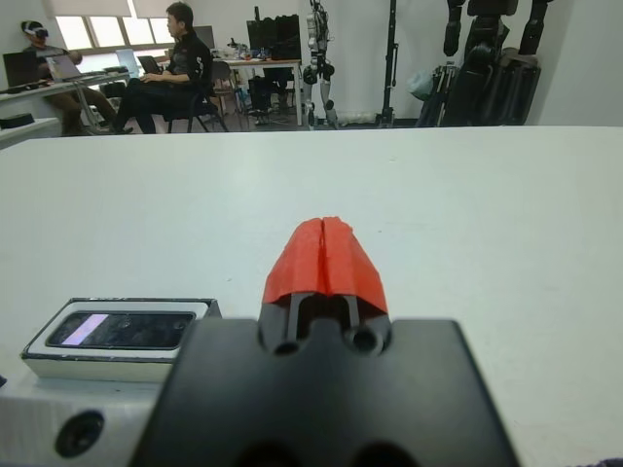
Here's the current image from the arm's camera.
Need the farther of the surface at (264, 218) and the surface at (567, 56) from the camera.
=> The surface at (567, 56).
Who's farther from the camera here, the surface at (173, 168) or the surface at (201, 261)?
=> The surface at (173, 168).
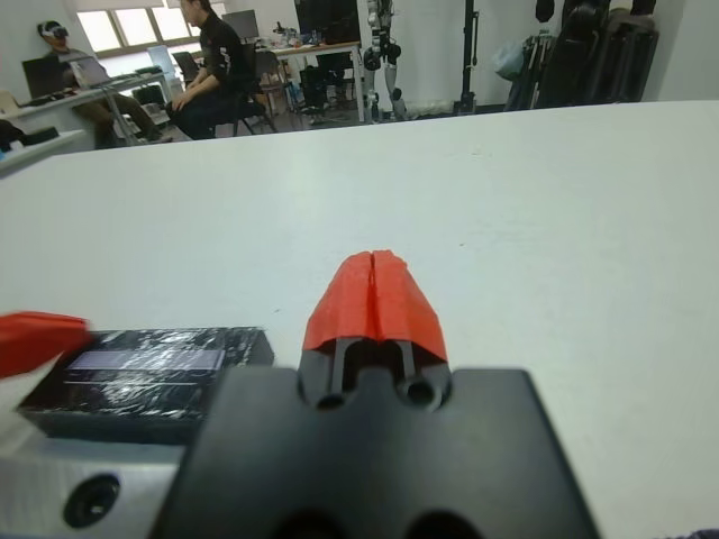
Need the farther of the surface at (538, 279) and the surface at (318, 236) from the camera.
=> The surface at (318, 236).
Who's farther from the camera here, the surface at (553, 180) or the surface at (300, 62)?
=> The surface at (300, 62).
